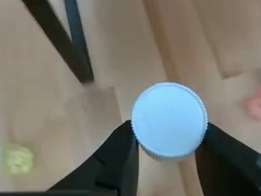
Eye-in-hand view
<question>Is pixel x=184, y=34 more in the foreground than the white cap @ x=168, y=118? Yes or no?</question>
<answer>No.</answer>
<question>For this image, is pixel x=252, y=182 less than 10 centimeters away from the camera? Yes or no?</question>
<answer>Yes.</answer>
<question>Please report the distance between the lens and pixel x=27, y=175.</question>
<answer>Roughly 21.4 centimeters from the viewpoint.</answer>
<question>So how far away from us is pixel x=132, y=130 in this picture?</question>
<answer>It's roughly 9.3 centimeters from the lens.</answer>
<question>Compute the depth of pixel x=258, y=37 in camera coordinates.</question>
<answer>22.1 centimeters, roughly.</answer>
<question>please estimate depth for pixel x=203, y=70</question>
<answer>Its depth is about 21.9 centimeters.</answer>
